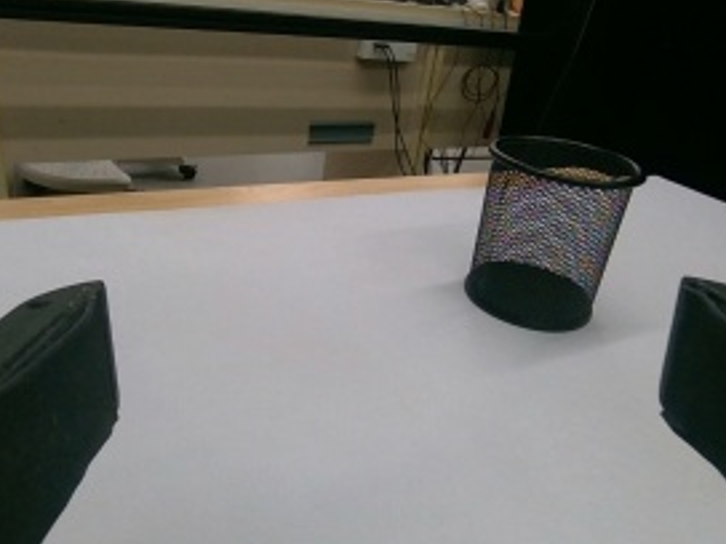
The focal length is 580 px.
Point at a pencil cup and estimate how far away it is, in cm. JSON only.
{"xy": [559, 185], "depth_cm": 31.3}
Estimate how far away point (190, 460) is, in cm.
23.3
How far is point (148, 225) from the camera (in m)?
0.43
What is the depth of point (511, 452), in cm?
25.6
